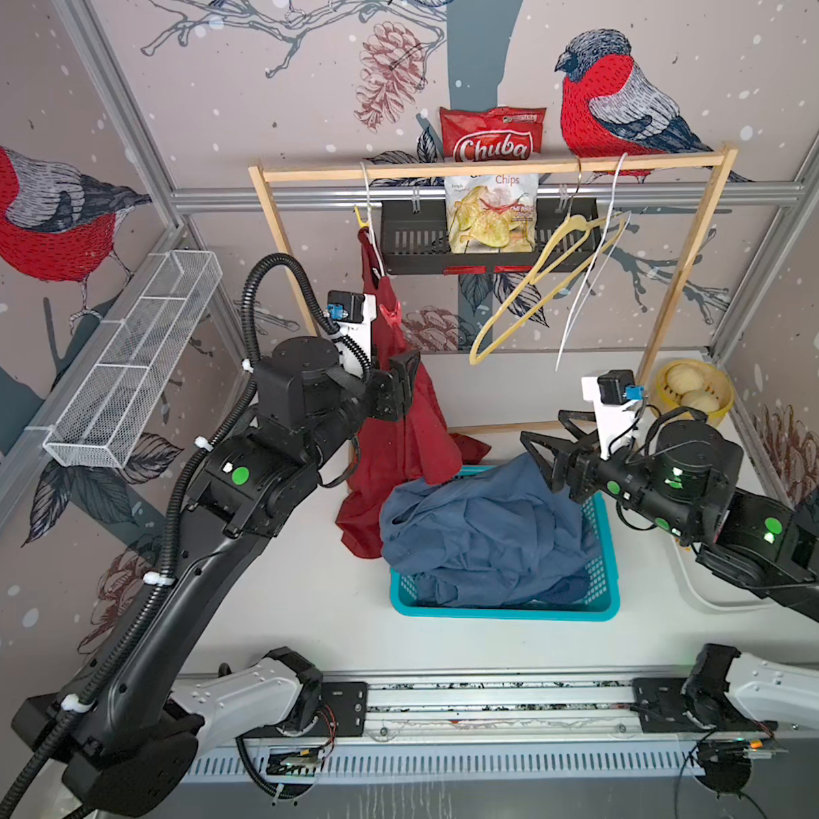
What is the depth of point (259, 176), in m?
0.614
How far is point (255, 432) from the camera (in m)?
0.464
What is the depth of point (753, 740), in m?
0.717
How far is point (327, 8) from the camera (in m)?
0.756
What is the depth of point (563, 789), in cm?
69.3
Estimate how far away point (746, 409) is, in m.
1.173
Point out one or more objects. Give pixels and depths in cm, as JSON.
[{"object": "yellow chips bag", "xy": [484, 214], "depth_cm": 87.1}, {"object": "red Chuba snack bag", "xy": [491, 134], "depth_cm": 86.5}, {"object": "white wire shelf basket", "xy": [99, 424], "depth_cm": 71.0}, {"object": "teal plastic basket", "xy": [601, 599], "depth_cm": 78.9}]
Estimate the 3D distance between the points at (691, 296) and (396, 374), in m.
0.929
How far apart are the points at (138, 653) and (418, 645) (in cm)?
53.4
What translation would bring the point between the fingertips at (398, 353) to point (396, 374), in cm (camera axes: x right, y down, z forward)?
0.9, 3.1, -9.8
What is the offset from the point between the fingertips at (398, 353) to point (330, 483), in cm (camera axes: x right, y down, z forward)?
-6.1, 14.8, -9.9
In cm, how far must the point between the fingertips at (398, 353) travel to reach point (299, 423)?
21.6
